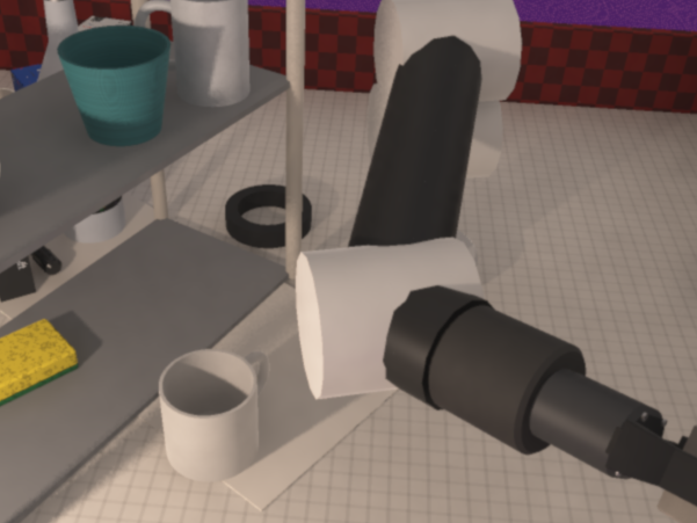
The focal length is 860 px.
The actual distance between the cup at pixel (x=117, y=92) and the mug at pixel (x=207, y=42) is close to 107 mm.
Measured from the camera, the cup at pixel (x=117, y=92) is 680 mm away.
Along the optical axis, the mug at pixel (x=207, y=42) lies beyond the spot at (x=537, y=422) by 249 mm.
